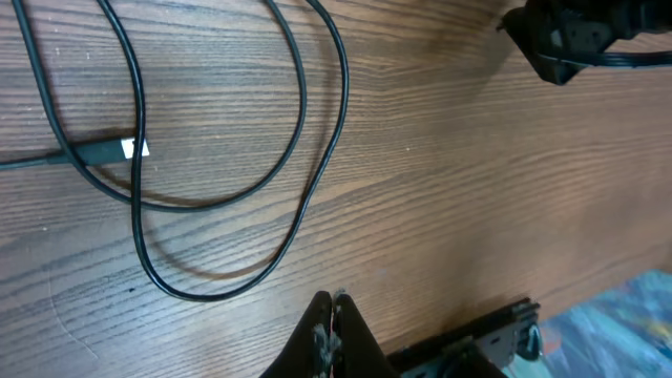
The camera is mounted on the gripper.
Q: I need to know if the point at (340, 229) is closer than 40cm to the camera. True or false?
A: true
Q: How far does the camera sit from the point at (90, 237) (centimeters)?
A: roughly 20.7cm
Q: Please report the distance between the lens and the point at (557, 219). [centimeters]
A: roughly 42.9cm
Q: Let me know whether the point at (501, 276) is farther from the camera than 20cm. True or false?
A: true
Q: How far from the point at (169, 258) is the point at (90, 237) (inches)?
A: roughly 1.9in
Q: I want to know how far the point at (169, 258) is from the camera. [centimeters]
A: roughly 23.2cm
